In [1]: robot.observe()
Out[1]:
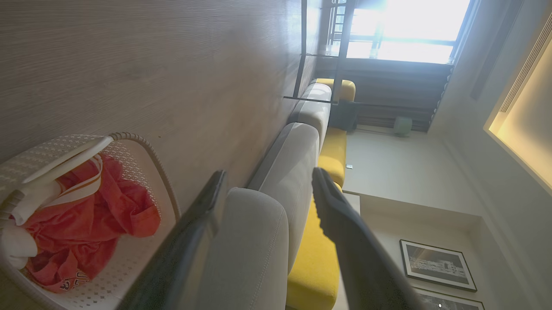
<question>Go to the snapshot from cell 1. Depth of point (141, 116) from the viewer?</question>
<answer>0.51 m</answer>
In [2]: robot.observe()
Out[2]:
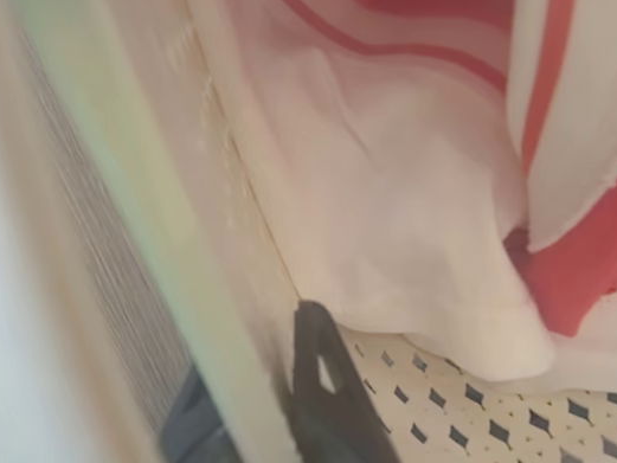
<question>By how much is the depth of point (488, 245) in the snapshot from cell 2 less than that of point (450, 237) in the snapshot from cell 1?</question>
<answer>2.17 m</answer>
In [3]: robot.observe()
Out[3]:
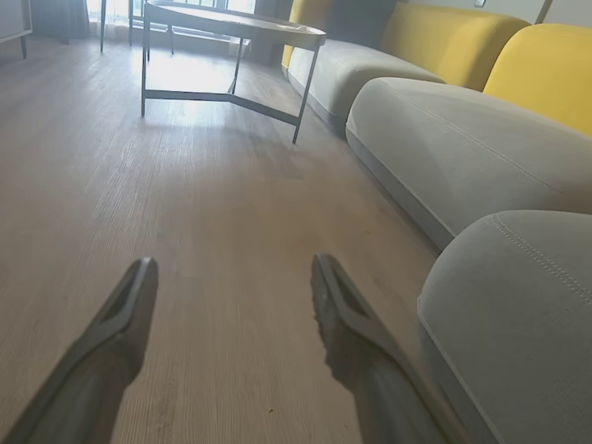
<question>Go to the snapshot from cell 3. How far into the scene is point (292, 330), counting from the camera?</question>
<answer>0.78 m</answer>
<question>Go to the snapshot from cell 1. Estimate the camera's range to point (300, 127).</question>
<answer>1.72 m</answer>
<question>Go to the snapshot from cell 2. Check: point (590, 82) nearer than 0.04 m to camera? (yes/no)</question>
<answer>No</answer>
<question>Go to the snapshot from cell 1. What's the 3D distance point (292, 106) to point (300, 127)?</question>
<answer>0.41 m</answer>
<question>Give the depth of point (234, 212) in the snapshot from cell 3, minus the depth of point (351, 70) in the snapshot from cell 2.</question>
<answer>0.97 m</answer>
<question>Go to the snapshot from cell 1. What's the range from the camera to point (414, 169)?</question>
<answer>2.78 m</answer>
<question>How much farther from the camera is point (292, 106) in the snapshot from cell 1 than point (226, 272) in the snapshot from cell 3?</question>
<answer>1.18 m</answer>
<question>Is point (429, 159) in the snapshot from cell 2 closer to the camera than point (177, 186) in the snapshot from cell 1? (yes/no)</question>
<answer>Yes</answer>
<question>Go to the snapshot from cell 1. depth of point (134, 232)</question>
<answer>0.40 m</answer>
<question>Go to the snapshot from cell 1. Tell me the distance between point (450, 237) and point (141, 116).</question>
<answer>3.13 m</answer>
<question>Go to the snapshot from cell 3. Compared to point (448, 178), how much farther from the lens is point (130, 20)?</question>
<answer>1.66 m</answer>
